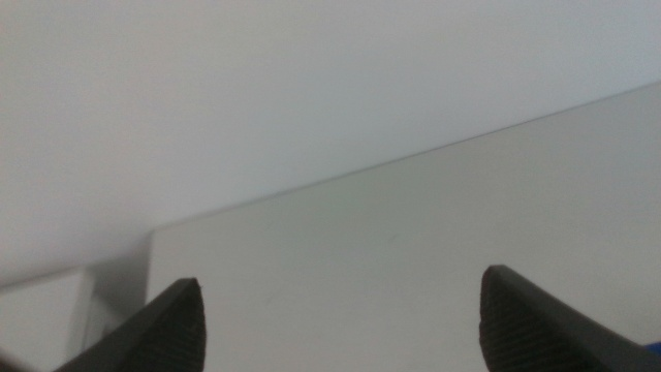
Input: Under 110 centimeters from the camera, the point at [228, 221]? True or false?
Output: true
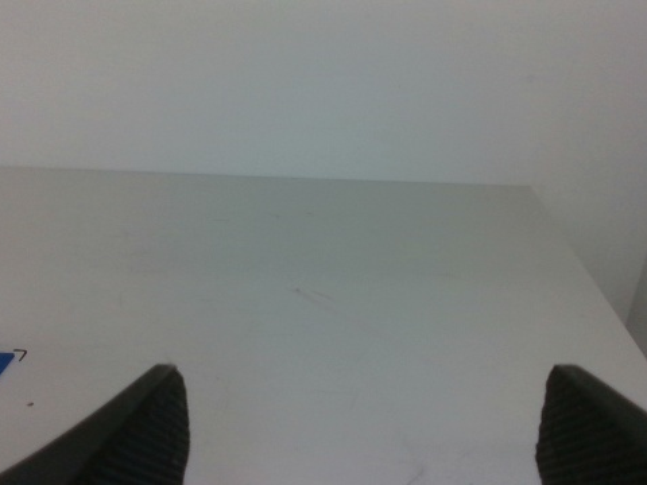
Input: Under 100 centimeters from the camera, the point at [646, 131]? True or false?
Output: true
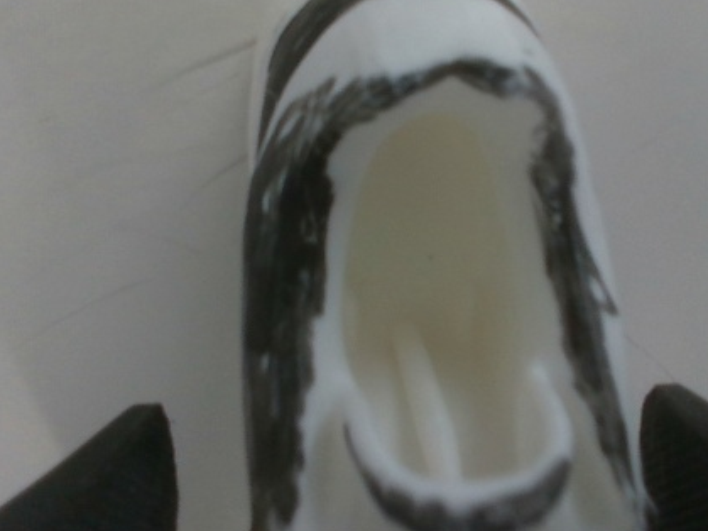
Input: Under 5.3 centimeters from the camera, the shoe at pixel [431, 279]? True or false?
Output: false
